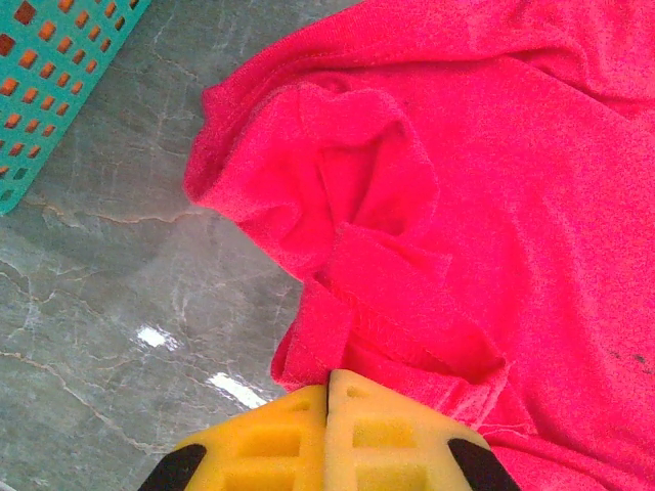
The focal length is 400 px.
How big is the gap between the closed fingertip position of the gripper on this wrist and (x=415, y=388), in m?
0.04

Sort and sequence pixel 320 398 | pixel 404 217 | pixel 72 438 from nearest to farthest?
pixel 320 398
pixel 404 217
pixel 72 438

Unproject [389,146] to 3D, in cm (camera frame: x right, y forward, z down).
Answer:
(2.8, 17.1, -4.2)

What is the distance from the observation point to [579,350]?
188 millimetres

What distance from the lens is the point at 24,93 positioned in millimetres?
134

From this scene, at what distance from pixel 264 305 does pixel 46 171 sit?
0.388 ft

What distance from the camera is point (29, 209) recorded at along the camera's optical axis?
185 mm

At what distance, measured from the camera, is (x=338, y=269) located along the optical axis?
0.12 m

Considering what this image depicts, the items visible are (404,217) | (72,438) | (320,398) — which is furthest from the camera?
(72,438)

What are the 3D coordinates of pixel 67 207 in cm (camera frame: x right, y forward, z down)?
(-11.9, 18.5, -1.8)

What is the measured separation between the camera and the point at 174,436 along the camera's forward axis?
192mm

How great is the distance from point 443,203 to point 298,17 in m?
0.11

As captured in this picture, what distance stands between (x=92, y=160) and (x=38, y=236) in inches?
1.73

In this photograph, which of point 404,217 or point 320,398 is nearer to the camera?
point 320,398

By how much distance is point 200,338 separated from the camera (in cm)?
19.1

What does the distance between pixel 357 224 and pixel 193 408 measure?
118mm

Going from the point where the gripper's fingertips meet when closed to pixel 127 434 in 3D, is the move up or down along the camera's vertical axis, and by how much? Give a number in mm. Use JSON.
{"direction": "down", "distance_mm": 55}

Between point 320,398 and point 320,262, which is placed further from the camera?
point 320,262

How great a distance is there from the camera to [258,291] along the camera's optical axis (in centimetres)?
19.1

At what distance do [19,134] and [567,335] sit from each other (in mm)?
245

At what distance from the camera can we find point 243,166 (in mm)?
161

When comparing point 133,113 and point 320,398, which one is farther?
point 133,113

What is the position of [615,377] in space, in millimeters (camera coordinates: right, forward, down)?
(139, 189, 62)

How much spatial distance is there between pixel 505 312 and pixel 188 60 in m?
0.19

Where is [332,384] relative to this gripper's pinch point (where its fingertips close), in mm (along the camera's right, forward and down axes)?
(1, -9, -6)

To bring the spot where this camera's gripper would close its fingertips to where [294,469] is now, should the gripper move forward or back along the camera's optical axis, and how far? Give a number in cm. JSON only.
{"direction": "back", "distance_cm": 3.5}

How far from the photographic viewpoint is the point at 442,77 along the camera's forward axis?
18.4 cm
